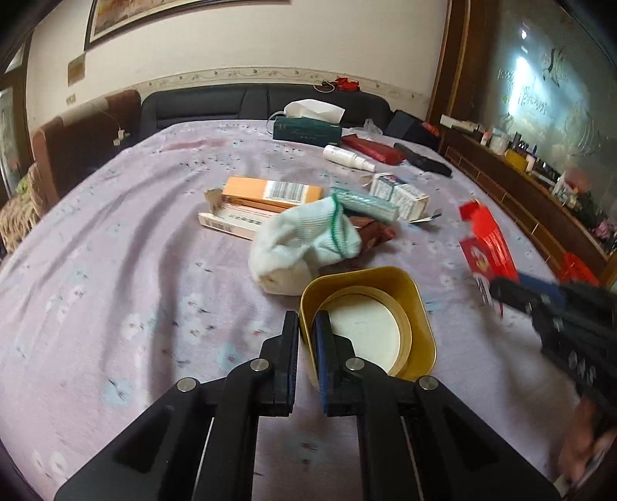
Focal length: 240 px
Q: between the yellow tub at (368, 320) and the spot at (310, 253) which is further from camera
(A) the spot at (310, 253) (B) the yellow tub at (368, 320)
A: (A) the spot at (310, 253)
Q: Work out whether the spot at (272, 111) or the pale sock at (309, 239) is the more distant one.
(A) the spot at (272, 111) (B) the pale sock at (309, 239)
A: (A) the spot at (272, 111)
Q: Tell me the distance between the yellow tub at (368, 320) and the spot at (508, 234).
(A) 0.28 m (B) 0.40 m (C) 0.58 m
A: (B) 0.40 m
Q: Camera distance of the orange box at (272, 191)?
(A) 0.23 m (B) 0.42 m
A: (A) 0.23 m
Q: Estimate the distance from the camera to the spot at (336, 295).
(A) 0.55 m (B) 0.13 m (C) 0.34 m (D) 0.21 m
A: (B) 0.13 m
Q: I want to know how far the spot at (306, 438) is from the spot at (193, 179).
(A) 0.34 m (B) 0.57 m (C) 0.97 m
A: (A) 0.34 m
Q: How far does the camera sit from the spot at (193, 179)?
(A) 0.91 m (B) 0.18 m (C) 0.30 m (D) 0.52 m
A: (C) 0.30 m
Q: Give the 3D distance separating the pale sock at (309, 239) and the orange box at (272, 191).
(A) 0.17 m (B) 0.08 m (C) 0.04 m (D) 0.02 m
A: (B) 0.08 m
